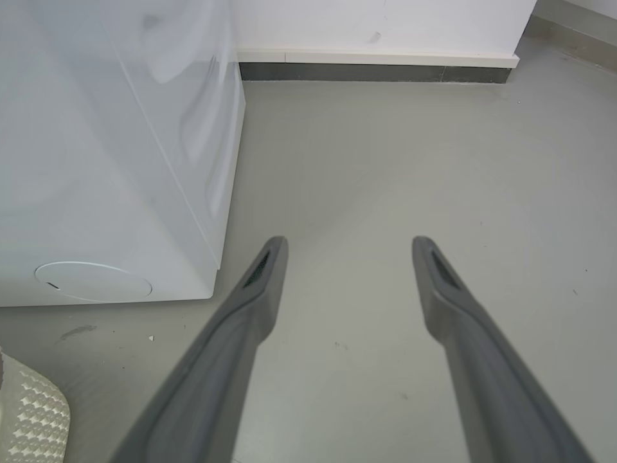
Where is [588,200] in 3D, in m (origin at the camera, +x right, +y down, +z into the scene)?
(0.549, -0.060, 0.556)

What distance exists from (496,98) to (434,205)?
1.463 feet

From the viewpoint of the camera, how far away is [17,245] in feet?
1.031

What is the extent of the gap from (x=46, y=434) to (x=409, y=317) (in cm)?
41.0

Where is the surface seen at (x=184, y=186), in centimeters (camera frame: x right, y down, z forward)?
(-12.6, -4.6, 34.0)

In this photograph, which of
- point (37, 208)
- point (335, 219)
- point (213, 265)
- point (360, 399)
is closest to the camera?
point (37, 208)

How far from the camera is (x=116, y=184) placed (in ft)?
0.832

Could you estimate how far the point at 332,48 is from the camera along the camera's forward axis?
29.37 inches

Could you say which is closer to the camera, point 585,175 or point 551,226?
point 551,226

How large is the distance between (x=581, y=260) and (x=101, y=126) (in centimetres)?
65.7

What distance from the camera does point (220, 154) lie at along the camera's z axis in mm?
499

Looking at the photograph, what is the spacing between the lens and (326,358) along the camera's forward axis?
0.407 metres

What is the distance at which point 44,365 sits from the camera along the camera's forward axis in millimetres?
412

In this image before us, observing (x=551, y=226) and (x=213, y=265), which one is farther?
(x=551, y=226)

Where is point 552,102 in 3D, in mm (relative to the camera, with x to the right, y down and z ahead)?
(641, -341, 753)

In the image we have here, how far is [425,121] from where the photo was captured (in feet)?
2.318

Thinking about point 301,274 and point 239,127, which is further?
point 239,127

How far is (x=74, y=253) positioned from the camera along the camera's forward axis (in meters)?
0.328

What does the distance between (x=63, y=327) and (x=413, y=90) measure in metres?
0.835

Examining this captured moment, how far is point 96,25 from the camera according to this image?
0.200 metres

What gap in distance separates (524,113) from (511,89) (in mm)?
112

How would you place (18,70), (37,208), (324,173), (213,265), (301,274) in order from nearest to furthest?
(18,70)
(37,208)
(213,265)
(301,274)
(324,173)

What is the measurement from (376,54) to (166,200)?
66.2 cm
